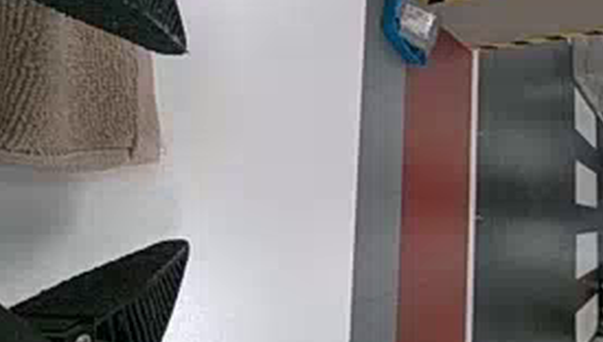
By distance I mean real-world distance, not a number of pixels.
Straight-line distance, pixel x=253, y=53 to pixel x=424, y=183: two hundred eight centimetres.
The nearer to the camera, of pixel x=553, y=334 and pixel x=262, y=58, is pixel x=262, y=58.
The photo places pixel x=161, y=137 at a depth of twenty-four centimetres.
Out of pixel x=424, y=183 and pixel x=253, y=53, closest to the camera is pixel x=253, y=53.
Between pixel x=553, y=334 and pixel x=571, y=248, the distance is one hundred twenty-six centimetres.
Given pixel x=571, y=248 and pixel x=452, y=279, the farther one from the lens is pixel x=571, y=248.
